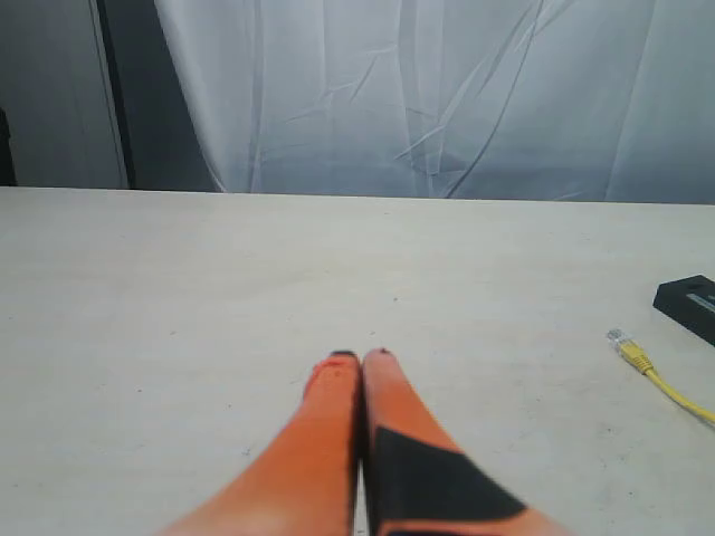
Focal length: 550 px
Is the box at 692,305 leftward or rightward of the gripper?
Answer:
Right
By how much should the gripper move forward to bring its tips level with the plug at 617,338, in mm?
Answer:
~300mm
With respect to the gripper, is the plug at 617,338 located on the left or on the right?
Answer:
Right
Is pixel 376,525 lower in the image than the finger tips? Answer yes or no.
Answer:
Yes
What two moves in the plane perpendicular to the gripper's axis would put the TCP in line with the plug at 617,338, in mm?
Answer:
214mm to the right, 162mm down
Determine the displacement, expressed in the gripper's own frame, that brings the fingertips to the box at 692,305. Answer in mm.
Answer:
282mm to the right, 142mm down, 320mm forward
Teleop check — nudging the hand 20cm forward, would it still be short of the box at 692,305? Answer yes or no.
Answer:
Yes
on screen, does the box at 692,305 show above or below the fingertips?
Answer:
Above
